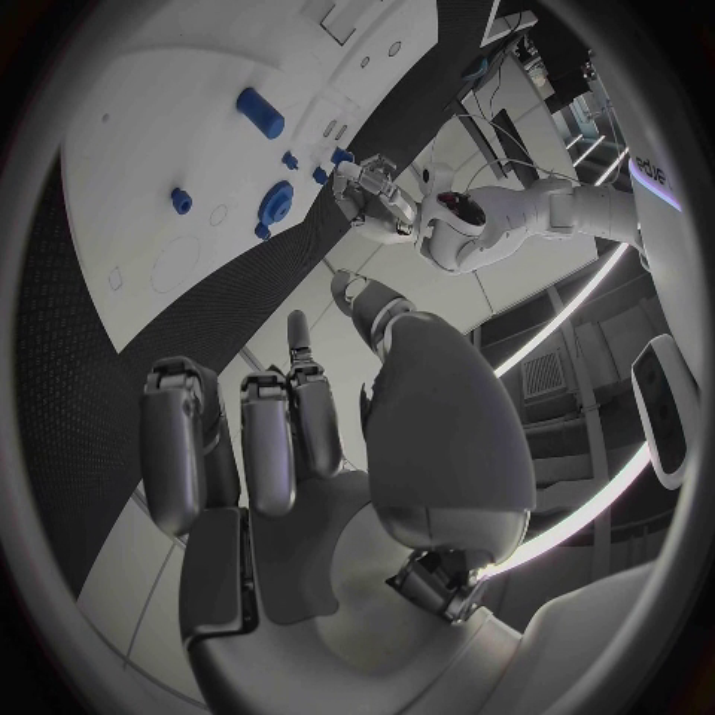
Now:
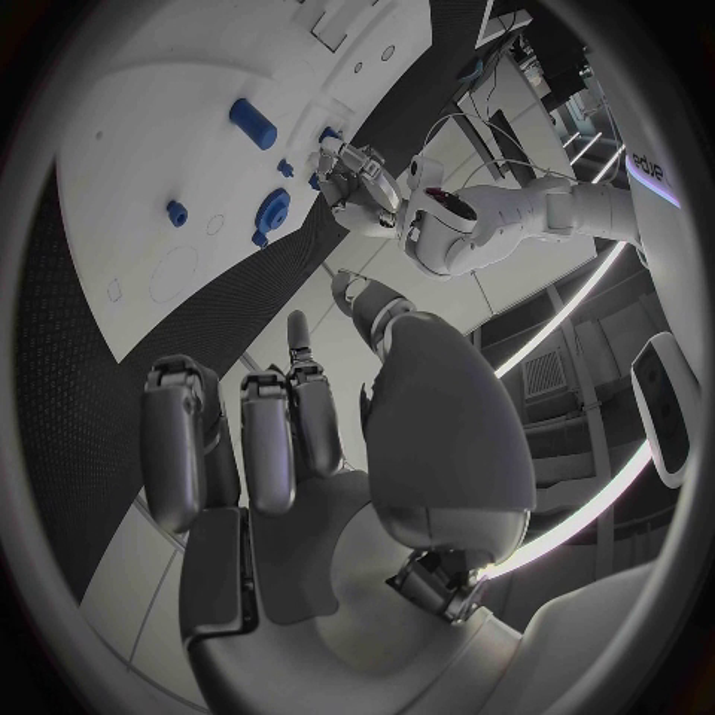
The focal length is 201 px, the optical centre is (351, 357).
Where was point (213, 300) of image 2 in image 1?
[215, 292]
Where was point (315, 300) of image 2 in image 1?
[315, 295]
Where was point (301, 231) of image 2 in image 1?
[303, 225]
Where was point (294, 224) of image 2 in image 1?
[296, 217]
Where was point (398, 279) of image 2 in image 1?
[403, 279]
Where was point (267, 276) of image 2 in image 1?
[268, 269]
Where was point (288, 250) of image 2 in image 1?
[290, 244]
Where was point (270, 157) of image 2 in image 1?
[275, 148]
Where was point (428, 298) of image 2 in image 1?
[429, 299]
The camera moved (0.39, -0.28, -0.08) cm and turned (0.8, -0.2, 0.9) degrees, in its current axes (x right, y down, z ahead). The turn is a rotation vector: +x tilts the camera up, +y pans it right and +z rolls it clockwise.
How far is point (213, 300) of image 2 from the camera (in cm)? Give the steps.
Match in image 1: (215, 292)
Lens distortion: too large to triangulate
Depth by eye ≈ 29.6 cm
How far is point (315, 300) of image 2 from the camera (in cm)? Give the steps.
Match in image 1: (315, 295)
Lens distortion: too large to triangulate
Depth by eye ≈ 146.8 cm
